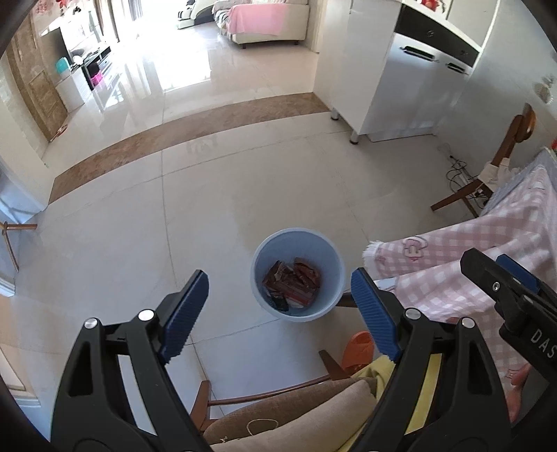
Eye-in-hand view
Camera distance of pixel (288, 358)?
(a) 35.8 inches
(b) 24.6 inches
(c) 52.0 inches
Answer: (b) 24.6 inches
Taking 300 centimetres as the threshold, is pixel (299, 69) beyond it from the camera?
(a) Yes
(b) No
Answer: (b) No
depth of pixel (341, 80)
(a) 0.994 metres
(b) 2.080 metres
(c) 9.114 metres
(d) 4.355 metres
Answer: (a) 0.994 metres
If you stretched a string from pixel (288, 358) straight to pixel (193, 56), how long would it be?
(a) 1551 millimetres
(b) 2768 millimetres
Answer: (b) 2768 millimetres
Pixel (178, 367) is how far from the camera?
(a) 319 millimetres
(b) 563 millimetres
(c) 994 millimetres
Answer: (b) 563 millimetres
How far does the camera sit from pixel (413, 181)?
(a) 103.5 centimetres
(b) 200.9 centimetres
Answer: (a) 103.5 centimetres
